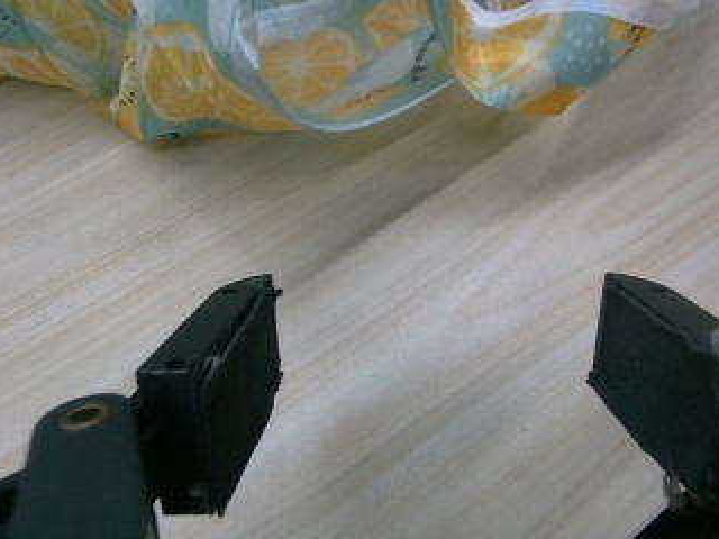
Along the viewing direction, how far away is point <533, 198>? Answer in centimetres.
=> 15.3
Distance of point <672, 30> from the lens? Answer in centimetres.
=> 17.9
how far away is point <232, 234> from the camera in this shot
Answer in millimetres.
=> 163
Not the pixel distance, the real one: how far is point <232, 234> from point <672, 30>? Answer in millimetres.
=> 183
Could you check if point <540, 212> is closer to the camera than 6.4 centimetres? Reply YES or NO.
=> NO
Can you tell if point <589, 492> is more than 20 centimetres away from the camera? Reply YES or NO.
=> NO
